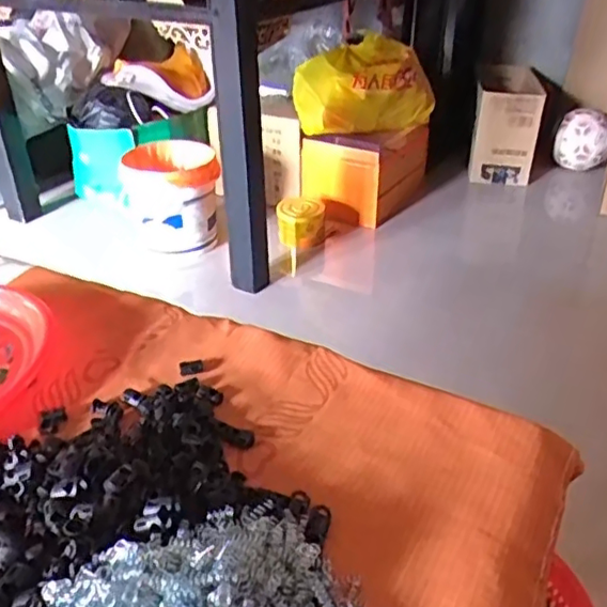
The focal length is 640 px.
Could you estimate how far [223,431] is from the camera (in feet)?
1.586

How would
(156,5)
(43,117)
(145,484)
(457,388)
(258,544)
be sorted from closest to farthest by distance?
(258,544), (145,484), (156,5), (43,117), (457,388)

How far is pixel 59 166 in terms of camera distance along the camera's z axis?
204.0 cm

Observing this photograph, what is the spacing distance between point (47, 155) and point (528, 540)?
1.968 metres

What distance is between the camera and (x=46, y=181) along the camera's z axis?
207.6 cm

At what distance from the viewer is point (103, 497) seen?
384 millimetres

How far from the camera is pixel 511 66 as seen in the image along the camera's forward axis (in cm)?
228.9

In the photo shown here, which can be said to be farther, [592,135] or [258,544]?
[592,135]

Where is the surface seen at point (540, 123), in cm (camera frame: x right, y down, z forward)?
(85.9, -65.3, 230.6)

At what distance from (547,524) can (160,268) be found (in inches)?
67.74

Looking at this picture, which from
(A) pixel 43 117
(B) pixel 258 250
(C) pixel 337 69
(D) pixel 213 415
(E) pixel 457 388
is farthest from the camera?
(E) pixel 457 388

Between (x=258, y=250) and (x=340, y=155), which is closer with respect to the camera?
(x=258, y=250)

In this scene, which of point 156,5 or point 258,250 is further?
point 258,250

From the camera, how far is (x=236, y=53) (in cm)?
127.4

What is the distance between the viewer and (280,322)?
209.8 cm

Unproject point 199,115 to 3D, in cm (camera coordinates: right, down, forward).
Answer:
(-31.6, -56.9, 192.8)

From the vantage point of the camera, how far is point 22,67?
189.7 centimetres

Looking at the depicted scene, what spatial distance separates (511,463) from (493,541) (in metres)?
0.073

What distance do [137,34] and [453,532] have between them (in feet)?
6.618

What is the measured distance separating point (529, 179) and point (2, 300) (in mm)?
2206

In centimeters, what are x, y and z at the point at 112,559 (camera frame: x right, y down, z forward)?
(-9.9, 13.3, 33.1)

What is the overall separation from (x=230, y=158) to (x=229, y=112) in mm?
114

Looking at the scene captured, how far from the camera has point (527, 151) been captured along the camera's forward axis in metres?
2.333
